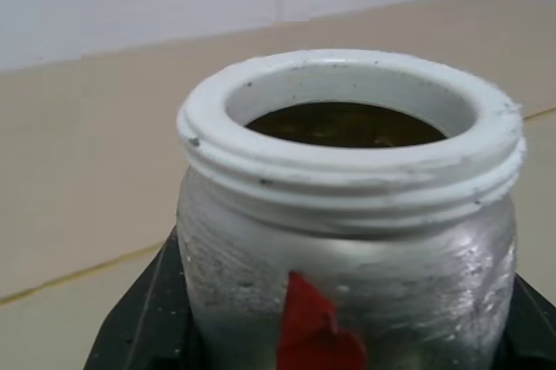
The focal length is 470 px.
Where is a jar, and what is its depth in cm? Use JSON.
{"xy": [399, 233], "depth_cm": 5.2}
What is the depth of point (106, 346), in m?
0.059
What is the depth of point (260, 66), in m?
0.068
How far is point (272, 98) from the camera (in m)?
0.069
